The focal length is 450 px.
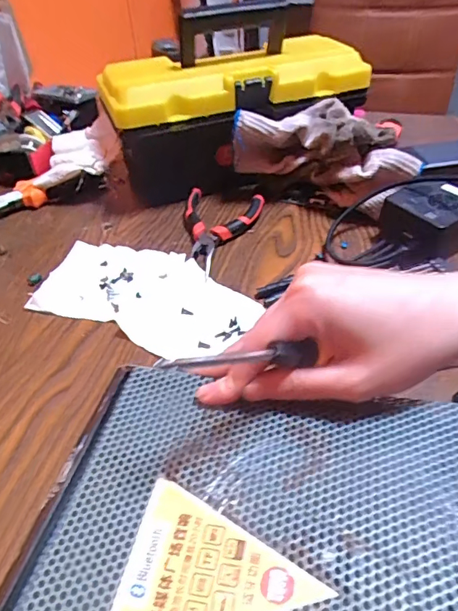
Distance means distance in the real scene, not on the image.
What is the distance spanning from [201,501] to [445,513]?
99 millimetres

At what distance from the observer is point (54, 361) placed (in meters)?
0.389

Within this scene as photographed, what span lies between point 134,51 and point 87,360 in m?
1.333

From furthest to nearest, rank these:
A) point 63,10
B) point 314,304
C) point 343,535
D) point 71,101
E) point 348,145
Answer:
point 63,10 → point 71,101 → point 348,145 → point 314,304 → point 343,535

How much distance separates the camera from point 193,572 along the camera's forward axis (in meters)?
0.165

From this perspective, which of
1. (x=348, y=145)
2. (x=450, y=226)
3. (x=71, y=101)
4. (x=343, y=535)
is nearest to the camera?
(x=343, y=535)

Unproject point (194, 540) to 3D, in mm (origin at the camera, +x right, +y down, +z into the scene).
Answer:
(-14, 94, 175)

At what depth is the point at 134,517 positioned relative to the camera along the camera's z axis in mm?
198

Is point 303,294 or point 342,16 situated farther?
point 342,16

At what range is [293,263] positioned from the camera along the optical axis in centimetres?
46.5

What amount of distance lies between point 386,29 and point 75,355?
1.133 m

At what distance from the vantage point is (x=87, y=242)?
1.634 feet

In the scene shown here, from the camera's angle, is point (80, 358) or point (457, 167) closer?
point (80, 358)

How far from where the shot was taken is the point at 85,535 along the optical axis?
0.638ft

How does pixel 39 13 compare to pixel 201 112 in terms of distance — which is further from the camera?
pixel 39 13

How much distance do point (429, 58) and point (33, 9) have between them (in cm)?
111.0

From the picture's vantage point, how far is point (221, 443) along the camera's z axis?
0.685 ft

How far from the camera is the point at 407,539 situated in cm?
16.5

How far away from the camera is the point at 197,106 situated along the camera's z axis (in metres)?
0.493

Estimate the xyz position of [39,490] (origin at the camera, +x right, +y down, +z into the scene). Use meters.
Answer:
(-0.129, 0.127, 0.303)

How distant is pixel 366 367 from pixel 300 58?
0.441 meters

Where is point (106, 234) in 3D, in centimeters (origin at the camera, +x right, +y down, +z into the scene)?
(-13.4, -7.7, 51.0)

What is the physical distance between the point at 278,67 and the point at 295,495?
1.511 feet
